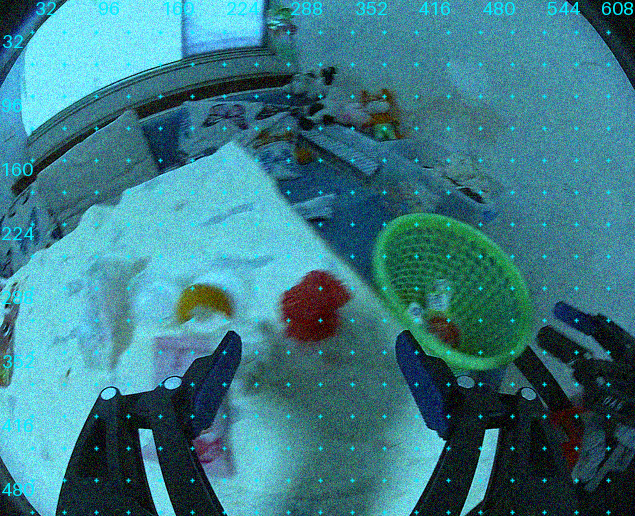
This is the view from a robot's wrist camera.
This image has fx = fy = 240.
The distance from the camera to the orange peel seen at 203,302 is 206 millimetres.
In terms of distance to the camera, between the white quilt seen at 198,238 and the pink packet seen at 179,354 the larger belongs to the white quilt.
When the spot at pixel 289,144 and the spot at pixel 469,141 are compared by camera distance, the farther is the spot at pixel 289,144.
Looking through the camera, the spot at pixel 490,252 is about 349 millimetres away.
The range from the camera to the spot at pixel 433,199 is 682 millimetres.
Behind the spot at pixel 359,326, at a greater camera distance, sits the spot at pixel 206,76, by 957 millimetres.
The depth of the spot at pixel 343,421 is 183 millimetres.
